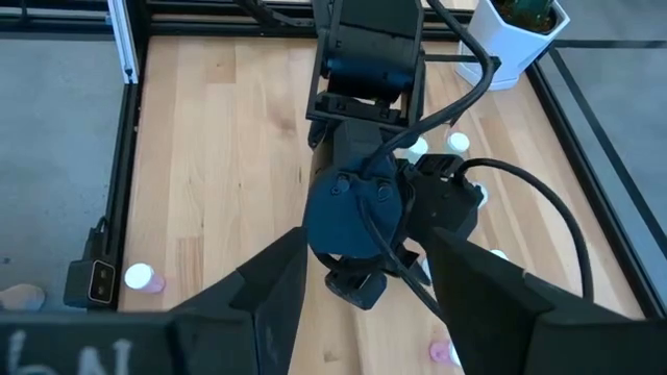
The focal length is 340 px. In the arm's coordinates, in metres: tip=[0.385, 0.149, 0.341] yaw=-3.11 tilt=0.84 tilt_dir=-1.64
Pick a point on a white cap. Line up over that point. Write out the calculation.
White cap: pixel (140, 272)
Where the gripper would land: (310, 329)
Offset right in the image: about -0.189 m
Offset up in the image: about 0.049 m
Image right, in the arm's axes = (cos(yaw), sin(yaw)) = (cos(-3.11), sin(-3.11)) = (-1.000, -0.032)
Image up, in the arm's axes = (-sin(yaw), cos(yaw)) = (0.032, -1.000)
Move = offset right * image right + offset up * image up = -0.189 * (-1.000, -0.032) + 0.049 * (0.032, -1.000) = (0.191, -0.043) m
Target = tip + move = (0.385, 0.149) + (0.191, -0.043) = (0.576, 0.106) m
Length of the move = sqrt(0.191^2 + (-0.043)^2) = 0.196 m
Lined up before moving (within 0.02 m)? 0.196 >= 0.02, so no
